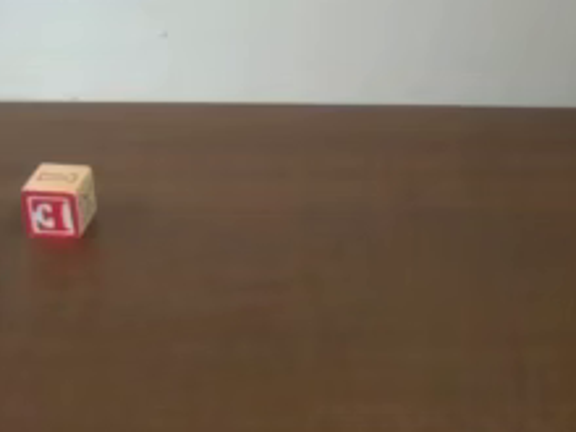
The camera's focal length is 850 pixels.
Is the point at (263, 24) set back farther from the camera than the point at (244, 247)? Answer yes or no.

yes

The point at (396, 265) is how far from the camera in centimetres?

From the look of it, the point at (396, 265) is 44.7 cm from the camera.

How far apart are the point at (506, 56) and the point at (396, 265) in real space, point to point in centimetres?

The distance separating the point at (506, 56) and the point at (396, 265) is roughly 24.1 cm.

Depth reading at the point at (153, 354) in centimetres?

The z-distance from the camera to the point at (153, 354) is 38.1 cm.

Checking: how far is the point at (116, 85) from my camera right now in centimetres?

The z-distance from the camera to the point at (116, 85) is 62.4 cm.

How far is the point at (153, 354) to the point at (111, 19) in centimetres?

distance from the point at (153, 354) to the point at (111, 19) is roughly 30.3 cm

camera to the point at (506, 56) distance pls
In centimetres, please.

The point at (506, 56) lies at roughly 61.3 cm from the camera.

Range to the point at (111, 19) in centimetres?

Seen from the camera, the point at (111, 19) lies at a depth of 59.9 cm.

